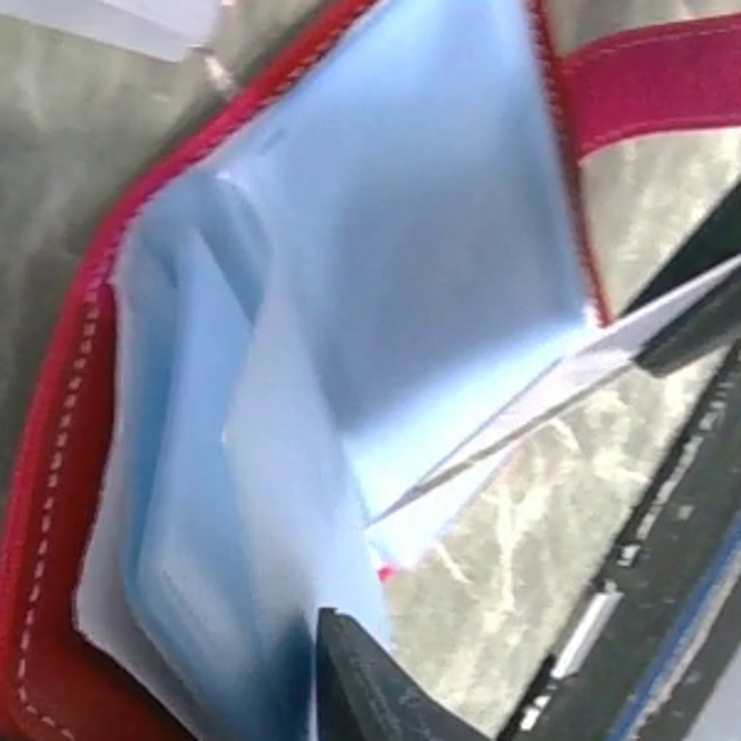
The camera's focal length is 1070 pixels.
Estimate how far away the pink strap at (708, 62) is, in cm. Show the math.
Physical size ≈ 1.9 cm
Opposite edges: (701, 20), (720, 127)
Size in the image = √((720 - 701)² + (127 - 20)²) = 109 px
Distance from the camera = focal length · physical size / size in the image = 1070 · 1.9 / 109 = 18.7 cm
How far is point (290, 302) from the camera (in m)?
0.158
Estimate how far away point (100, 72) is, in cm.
13.6
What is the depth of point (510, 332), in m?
0.200
